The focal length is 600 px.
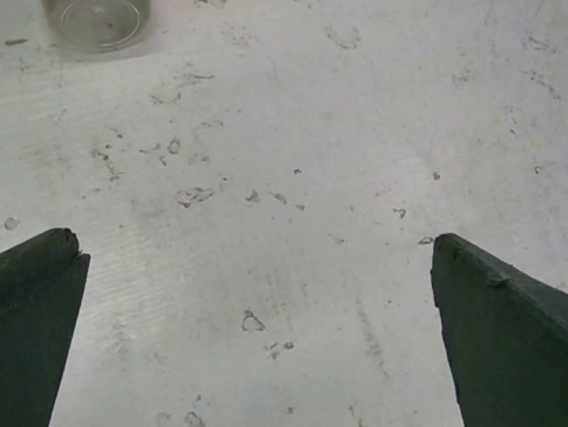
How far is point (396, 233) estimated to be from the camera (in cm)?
37.4

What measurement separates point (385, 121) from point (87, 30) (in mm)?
193

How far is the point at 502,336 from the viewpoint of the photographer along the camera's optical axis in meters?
0.103

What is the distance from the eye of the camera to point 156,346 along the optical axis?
32.4cm

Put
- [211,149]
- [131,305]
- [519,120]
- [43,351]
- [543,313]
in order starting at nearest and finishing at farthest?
[543,313], [43,351], [131,305], [211,149], [519,120]

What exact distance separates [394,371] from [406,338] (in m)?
0.021

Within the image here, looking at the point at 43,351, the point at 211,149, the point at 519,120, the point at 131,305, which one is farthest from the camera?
the point at 519,120

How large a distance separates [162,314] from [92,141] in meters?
0.107

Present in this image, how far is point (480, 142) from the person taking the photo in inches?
15.92

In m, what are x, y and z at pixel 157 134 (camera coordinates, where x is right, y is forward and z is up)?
(-0.075, 0.351, 0.047)

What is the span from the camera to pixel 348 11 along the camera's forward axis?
403mm

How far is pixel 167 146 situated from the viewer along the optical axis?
0.351m

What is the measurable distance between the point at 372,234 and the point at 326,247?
0.031m

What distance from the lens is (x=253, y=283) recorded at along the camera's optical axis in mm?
345

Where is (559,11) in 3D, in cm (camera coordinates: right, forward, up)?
(21.2, 44.9, 15.5)

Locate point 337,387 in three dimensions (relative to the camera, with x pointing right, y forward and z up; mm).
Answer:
(30, 343, -98)

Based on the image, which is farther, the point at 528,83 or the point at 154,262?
the point at 528,83

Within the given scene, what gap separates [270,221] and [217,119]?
0.070 m

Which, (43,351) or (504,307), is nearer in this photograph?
(504,307)

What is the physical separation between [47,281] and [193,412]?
0.708 ft

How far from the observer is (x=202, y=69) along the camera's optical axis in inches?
14.45

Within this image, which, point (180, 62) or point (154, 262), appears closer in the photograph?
point (154, 262)

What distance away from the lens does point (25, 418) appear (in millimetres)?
117
